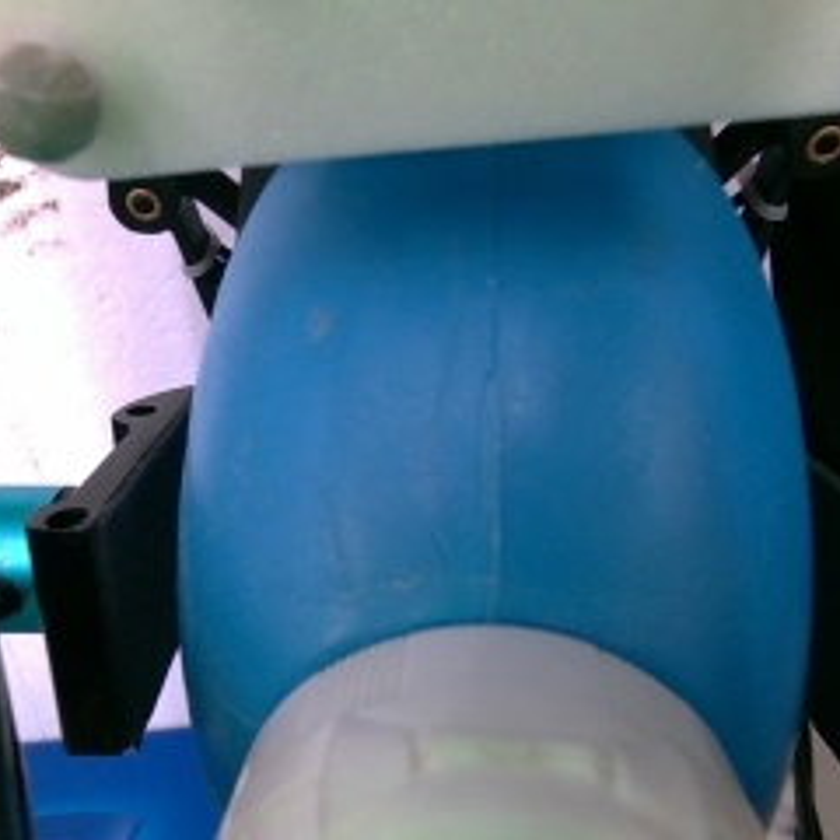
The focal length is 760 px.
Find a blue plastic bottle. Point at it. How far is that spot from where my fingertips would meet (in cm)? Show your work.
Where the fingertips would meet: at (457, 463), depth ~ 11.2 cm
Blue plastic bottle: at (495, 442), depth ~ 6.4 cm
Ahead = object depth - fingertip depth = 6.4 - 11.2 = -4.8 cm
Right of the fingertips ~ -0.1 cm
Down from the fingertips ~ -0.5 cm
Distance = sqrt(ahead**2 + right**2 + down**2) = sqrt((-4.8)**2 + (-0.1)**2 + (-0.5)**2) = 4.8 cm
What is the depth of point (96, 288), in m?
0.254
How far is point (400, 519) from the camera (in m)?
0.064
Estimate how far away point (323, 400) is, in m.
0.067
